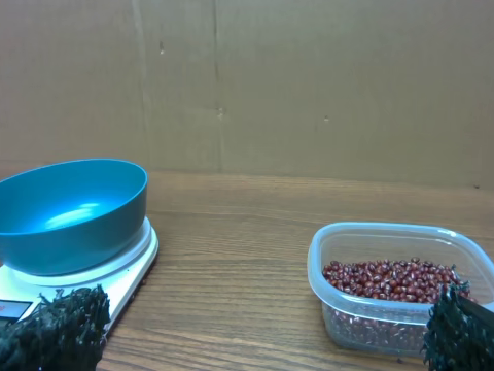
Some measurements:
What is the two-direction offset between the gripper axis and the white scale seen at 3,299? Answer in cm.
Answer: left: 25.8 centimeters and down: 16.1 centimeters
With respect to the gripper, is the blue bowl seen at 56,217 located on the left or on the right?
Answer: left
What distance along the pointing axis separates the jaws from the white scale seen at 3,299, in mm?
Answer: roughly 169 millimeters
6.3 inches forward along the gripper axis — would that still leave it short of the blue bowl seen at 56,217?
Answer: yes
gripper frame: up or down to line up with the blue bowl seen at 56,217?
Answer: down
